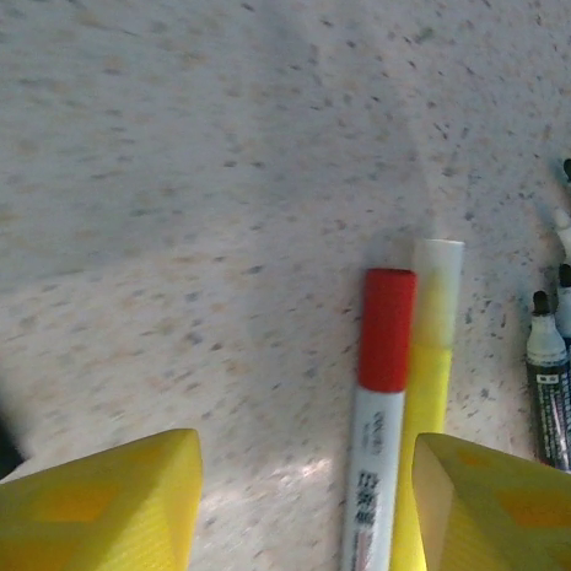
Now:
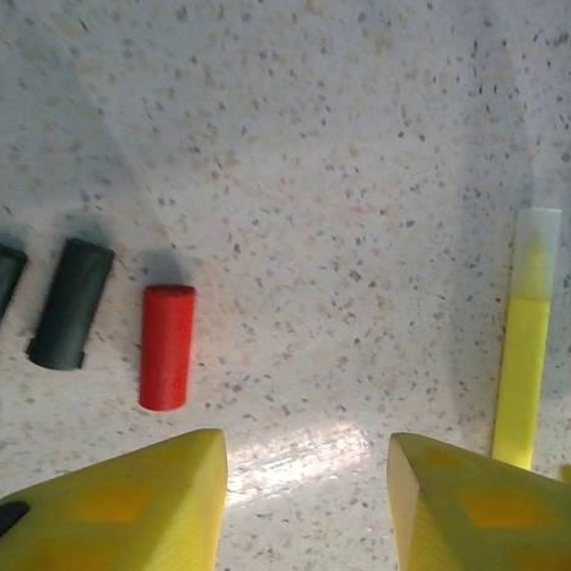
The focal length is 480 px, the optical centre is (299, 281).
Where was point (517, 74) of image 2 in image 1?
[373, 79]
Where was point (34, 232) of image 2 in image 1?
out of view
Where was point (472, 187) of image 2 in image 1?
[331, 216]
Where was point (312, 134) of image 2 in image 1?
[110, 174]
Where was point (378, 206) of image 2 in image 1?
[213, 253]
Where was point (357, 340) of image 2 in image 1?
[207, 415]
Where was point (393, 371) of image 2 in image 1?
[259, 446]
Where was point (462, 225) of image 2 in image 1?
[325, 264]
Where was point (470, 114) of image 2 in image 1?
[320, 132]
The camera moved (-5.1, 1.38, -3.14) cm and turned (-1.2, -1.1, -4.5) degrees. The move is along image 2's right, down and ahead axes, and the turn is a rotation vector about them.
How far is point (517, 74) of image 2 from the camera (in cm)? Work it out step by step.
Same point in image 1: (373, 79)
Lens distortion: small
Corrected for the turn = (373, 79) rotated by (1.2, 1.1, 4.5) degrees = (399, 73)
Parallax in x = 399 − 517 = -118 px
Pixels from centre = 399 − 299 = 100 px
Depth = (focal length × move right − pixels from centre × move ahead) / parallax = (480 × (-5.1) − 100 × (-3.14)) / (-118) = (-2448 − (-314)) / (-118) = -2134 / (-118) = 18.1 cm
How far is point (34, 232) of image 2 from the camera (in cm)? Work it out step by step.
Same point in image 1: out of view, so can't triangulate
Depth by eye ≈ 14.3 cm
